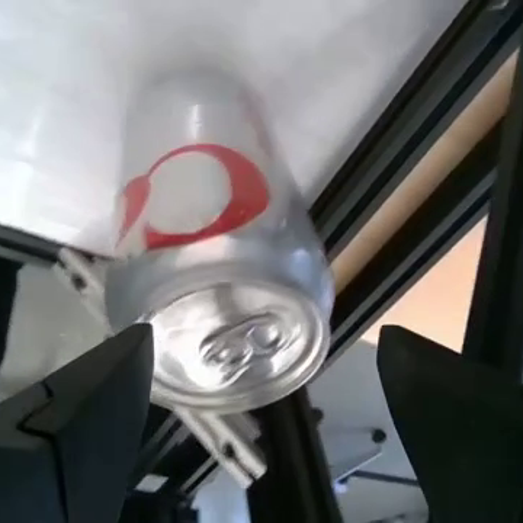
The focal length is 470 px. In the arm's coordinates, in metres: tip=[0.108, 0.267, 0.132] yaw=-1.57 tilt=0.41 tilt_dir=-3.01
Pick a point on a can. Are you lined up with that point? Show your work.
Can: pixel (217, 273)
Where the gripper would land: (266, 318)
Gap right in the picture ≈ -0.012 m
Gap up in the picture ≈ 0.013 m
Picture right, in the arm's axes = (cos(yaw), sin(yaw)) = (cos(-1.57), sin(-1.57)) = (0.001, -1.000)
Picture up, in the arm's axes = (-sin(yaw), cos(yaw)) = (1.000, 0.001)
Move = gap right · picture right + gap up · picture up = -0.012 · (0.001, -1.000) + 0.013 · (1.000, 0.001) = (0.013, 0.012) m
Target = tip + move = (0.108, 0.267) + (0.013, 0.012) = (0.121, 0.279) m
Length of the move = √(0.013² + 0.012²) = 0.018 m
Lined up (within 0.02 m)? 0.018 < 0.02, so yes
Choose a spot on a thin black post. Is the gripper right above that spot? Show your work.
Thin black post: pixel (292, 496)
Where the gripper would land: (266, 318)
Gap right in the picture ≈ 0.015 m
Gap up in the picture ≈ -0.098 m
Picture right, in the arm's axes = (cos(yaw), sin(yaw)) = (cos(-1.57), sin(-1.57)) = (0.001, -1.000)
Picture up, in the arm's axes = (-sin(yaw), cos(yaw)) = (1.000, 0.001)
Move = gap right · picture right + gap up · picture up = 0.015 · (0.001, -1.000) + (-0.098) · (1.000, 0.001) = (-0.098, -0.015) m
Target = tip + move = (0.108, 0.267) + (-0.098, -0.015) = (0.010, 0.252) m
Length of the move = √((-0.098)² + (-0.015)²) = 0.099 m
Lined up (within 0.02 m)? 0.099 ≥ 0.02, so no
